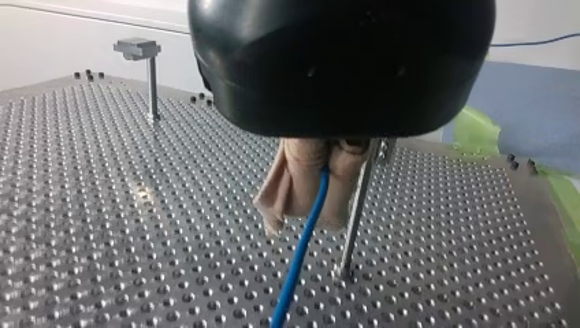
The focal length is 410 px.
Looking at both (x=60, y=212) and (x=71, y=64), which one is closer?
(x=60, y=212)

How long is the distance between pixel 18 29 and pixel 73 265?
1361 mm

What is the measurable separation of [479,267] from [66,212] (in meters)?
0.379

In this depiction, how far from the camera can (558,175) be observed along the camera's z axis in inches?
23.88

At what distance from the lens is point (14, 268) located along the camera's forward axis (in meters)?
0.308

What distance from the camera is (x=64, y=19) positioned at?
4.205ft

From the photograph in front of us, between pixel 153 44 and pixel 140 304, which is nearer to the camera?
pixel 140 304

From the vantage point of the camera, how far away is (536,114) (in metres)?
0.834

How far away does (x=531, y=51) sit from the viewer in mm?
1120

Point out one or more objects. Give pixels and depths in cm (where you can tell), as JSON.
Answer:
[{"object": "thin blue cable", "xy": [294, 267]}, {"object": "slim metal post", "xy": [357, 205], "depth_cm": 31.7}]

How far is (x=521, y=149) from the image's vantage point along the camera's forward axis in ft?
2.347

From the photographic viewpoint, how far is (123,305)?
289 millimetres

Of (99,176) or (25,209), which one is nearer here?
(25,209)

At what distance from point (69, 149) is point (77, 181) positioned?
83 millimetres

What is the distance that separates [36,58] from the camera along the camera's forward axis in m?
1.362

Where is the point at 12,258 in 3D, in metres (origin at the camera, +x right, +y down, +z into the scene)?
(-0.216, 0.063, 0.318)

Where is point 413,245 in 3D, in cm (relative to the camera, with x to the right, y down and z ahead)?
(11.4, 6.5, 39.8)

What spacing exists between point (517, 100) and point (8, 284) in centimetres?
92.9
